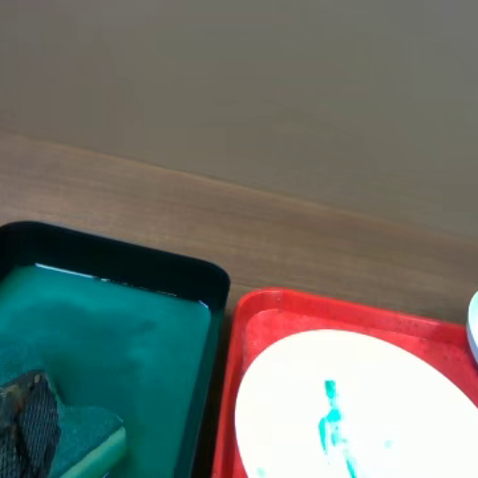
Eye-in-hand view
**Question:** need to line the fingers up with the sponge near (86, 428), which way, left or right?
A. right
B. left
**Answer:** B.

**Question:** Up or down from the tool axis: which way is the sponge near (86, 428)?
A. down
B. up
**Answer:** A.

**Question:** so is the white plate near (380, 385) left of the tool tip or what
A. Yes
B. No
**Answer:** B.

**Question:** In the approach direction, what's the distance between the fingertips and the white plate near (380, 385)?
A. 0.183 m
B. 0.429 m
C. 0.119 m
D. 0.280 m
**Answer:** A.

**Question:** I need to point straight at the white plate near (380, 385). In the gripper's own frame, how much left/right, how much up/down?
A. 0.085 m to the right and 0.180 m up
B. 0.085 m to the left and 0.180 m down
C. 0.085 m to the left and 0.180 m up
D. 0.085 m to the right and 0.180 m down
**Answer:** D.

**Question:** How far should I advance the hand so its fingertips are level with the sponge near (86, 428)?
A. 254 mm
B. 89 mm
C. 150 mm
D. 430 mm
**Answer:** B.

